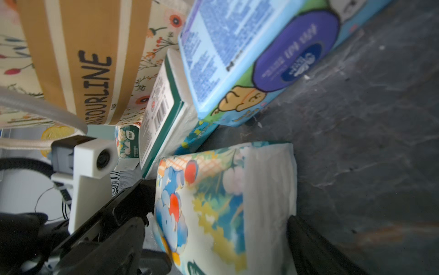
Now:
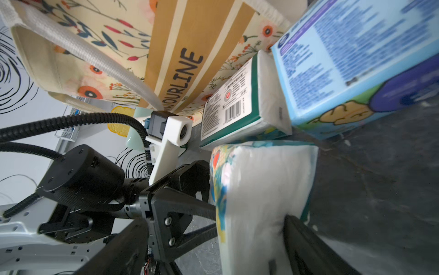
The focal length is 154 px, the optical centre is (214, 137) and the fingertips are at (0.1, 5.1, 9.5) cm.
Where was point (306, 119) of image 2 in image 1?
[208, 111]
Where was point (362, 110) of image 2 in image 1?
[254, 93]
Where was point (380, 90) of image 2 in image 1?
[255, 72]
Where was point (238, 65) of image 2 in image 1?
[159, 61]
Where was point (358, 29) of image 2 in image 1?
[226, 10]
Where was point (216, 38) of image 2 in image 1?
[117, 34]
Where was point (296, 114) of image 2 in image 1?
[198, 107]
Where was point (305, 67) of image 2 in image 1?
[197, 57]
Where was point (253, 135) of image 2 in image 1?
[190, 131]
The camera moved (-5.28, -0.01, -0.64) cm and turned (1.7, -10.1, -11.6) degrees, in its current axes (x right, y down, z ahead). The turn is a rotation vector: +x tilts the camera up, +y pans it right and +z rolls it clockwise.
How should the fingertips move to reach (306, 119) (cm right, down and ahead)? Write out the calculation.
In image 1: (208, 111)
Lens distortion: small
With the camera's turn undone = (208, 111) rotated by (-1.7, 10.1, 11.6) degrees = (240, 117)
Parallax in x = 240 − 306 = -66 px
Pixels from centre = 240 − 214 = 26 px
Depth = (focal length × move right − pixels from centre × move ahead) ÷ parallax = (154 × (-5.28) − 26 × (-0.64)) ÷ (-66) = (-813.12 − (-16.64)) ÷ (-66) = -796.48 ÷ (-66) = 12.1 cm
Right of the camera = (x − centre x) × depth ÷ focal length = (306 − 214) × 12.1 ÷ 154 = 7.2 cm
Down from the camera = (y − centre y) × depth ÷ focal length = (119 − 137) × 12.1 ÷ 154 = -1.4 cm
Offset = (right, down, depth) − fingertips = (7.2, -1.4, 12.1) − (0.1, 5.1, 9.5) = (7.1, -6.5, 2.6) cm
Between the fingers? no
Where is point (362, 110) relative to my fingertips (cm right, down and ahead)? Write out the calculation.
In image 1: (254, 93)
Lens distortion: small
With the camera's turn undone = (254, 93) rotated by (-1.7, 10.1, 11.6) degrees = (292, 107)
Parallax in x = 292 − 362 = -70 px
Pixels from centre = 292 − 214 = 78 px
Depth = (focal length × move right − pixels from centre × move ahead) ÷ parallax = (154 × (-5.28) − 78 × (-0.64)) ÷ (-70) = (-813.12 − (-49.92)) ÷ (-70) = -763.2 ÷ (-70) = 10.9 cm
Right of the camera ≈ 10.5 cm
Down from the camera ≈ -1.7 cm
Offset = (right, down, depth) − fingertips = (10.5, -1.7, 10.9) − (0.1, 5.1, 9.5) = (10.4, -6.8, 1.4) cm
Between the fingers? no
